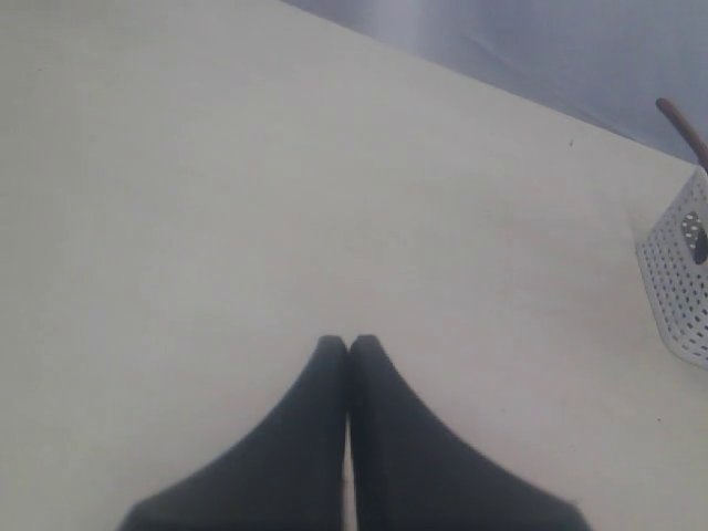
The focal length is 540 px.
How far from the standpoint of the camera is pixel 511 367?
332 millimetres

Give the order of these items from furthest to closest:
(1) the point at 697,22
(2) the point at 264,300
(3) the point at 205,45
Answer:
1. (1) the point at 697,22
2. (3) the point at 205,45
3. (2) the point at 264,300

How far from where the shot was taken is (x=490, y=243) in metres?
0.420

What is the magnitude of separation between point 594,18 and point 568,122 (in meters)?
0.127

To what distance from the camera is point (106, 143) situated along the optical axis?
36.7 cm

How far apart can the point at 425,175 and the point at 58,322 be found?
11.89 inches

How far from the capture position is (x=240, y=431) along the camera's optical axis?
0.252 meters

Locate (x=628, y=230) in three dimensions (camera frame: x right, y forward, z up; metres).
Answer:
(0.256, 0.508, 0.010)

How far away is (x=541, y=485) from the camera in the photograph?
0.919 ft

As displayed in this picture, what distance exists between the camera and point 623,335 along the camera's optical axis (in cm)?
39.0

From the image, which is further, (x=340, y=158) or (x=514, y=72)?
(x=514, y=72)

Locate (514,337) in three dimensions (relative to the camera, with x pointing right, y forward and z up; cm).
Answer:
(10.5, 35.2, -6.2)

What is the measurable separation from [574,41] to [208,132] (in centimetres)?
49.0

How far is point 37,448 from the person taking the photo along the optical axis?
22.3 cm

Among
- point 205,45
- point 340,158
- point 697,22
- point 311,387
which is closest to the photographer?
point 311,387

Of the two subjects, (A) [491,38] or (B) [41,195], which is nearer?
(B) [41,195]

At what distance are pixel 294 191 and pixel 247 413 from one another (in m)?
0.177

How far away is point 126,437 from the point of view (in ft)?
0.774

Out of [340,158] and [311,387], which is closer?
[311,387]

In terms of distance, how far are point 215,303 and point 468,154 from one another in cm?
31.1

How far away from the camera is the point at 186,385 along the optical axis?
260mm

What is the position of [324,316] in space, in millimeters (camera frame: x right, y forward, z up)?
(-16, 315, -44)

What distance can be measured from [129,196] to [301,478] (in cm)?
31.0
